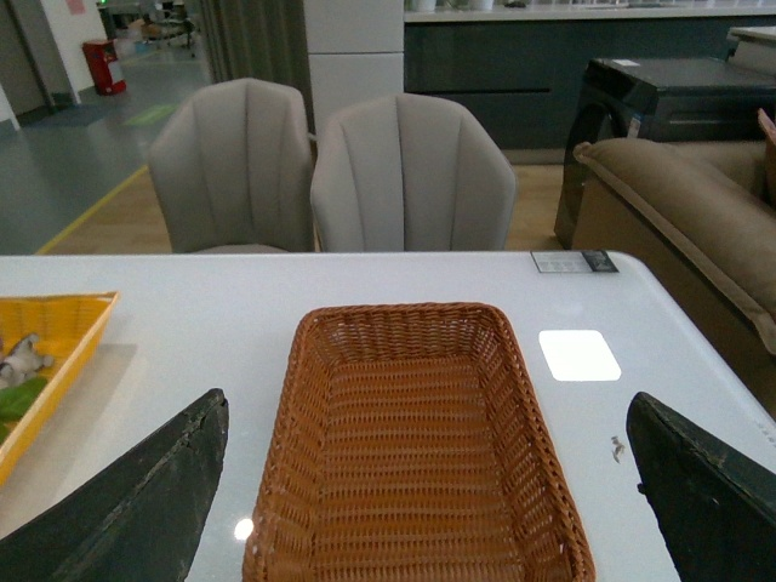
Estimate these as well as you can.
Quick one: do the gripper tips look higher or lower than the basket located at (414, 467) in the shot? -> higher
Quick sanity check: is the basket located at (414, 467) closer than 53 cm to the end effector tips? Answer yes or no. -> yes
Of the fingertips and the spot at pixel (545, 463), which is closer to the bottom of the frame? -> the spot at pixel (545, 463)
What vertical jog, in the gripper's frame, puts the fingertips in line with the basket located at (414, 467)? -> 30.3 cm down
